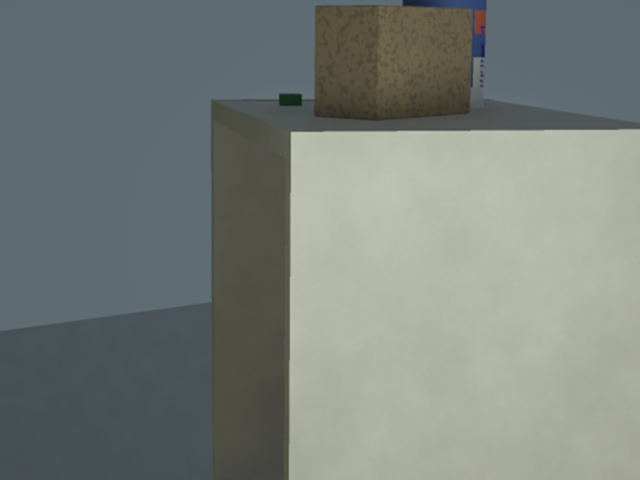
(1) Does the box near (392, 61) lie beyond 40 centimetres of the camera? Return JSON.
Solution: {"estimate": true}
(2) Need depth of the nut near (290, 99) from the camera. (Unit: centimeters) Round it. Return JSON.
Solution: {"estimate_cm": 94}
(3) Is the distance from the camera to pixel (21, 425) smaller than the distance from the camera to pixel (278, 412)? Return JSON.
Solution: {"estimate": false}
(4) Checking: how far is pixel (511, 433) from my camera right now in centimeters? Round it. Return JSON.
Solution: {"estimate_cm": 75}
